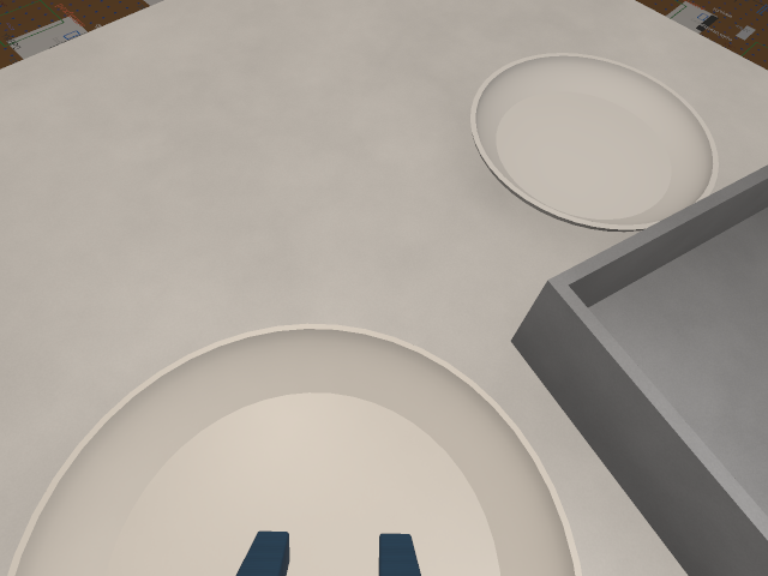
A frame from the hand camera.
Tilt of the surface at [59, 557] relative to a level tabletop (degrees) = 41
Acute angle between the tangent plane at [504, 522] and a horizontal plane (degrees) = 35
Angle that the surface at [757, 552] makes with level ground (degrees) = 90
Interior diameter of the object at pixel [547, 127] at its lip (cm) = 12.7
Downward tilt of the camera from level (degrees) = 59
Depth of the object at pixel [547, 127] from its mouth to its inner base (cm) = 1.4
